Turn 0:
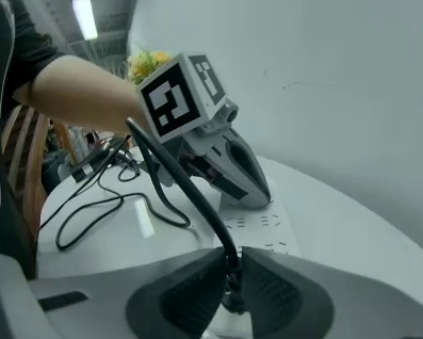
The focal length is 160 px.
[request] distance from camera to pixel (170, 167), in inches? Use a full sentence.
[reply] From the lens, pixel (170, 167) is about 3 inches away.
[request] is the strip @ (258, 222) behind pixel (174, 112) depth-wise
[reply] Yes.
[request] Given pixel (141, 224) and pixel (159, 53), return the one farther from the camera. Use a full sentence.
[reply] Given pixel (141, 224) and pixel (159, 53), the farther one from the lens is pixel (159, 53).
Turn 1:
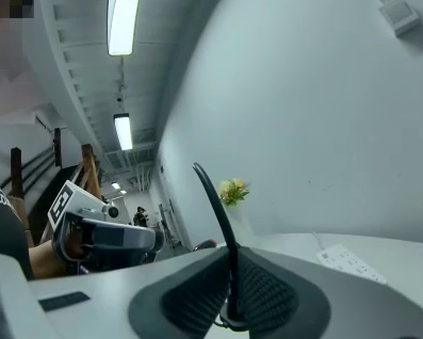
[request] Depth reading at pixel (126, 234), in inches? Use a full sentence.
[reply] The distance from the camera to pixel (126, 234) comes out to 6 inches.
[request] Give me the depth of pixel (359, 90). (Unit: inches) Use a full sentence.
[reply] From the viewpoint of this photo, pixel (359, 90) is 13 inches away.
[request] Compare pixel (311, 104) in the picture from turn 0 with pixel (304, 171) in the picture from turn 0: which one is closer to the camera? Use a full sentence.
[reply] Of pixel (311, 104) in the picture from turn 0 and pixel (304, 171) in the picture from turn 0, the one in front from the camera's view is pixel (311, 104) in the picture from turn 0.
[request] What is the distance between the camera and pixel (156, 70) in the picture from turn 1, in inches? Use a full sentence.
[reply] The camera sees pixel (156, 70) in the picture from turn 1 at a depth of 70 inches.
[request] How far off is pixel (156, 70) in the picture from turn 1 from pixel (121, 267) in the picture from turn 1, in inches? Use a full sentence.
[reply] distance from pixel (121, 267) in the picture from turn 1 to pixel (156, 70) in the picture from turn 1 is roughly 85 inches
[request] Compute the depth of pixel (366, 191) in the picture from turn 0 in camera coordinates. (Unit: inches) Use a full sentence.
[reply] Pixel (366, 191) in the picture from turn 0 lies at roughly 9 inches from the camera.
